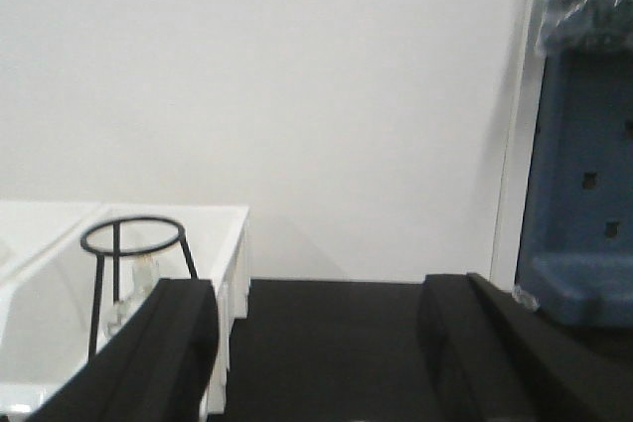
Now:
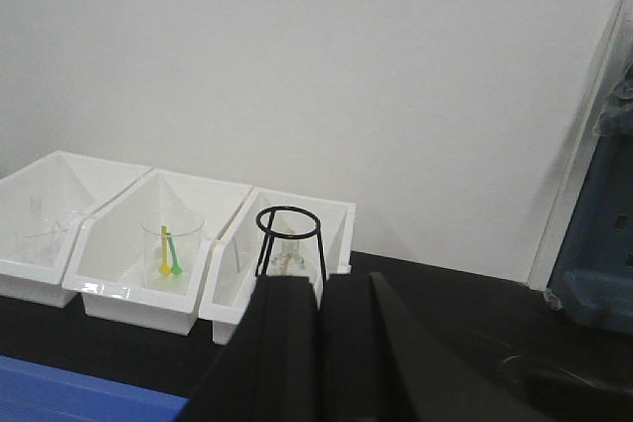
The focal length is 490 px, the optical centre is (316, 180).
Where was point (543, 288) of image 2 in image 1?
[510, 287]
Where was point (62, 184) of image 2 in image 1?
out of view
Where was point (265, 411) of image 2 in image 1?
on the gripper
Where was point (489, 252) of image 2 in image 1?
[436, 250]
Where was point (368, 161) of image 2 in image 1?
[262, 152]
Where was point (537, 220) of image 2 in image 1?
[486, 198]
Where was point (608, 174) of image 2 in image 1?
[562, 119]
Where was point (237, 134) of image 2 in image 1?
[81, 140]
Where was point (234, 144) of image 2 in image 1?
[78, 155]
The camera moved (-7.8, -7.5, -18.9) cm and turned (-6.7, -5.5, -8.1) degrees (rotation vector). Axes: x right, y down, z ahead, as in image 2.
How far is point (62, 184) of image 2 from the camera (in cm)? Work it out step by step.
Same point in image 1: out of view, so can't triangulate
Depth ≈ 75.3 cm
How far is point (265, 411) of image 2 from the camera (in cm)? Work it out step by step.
Same point in image 1: it moves with the camera, so can't triangulate
Depth ≈ 6.9 cm
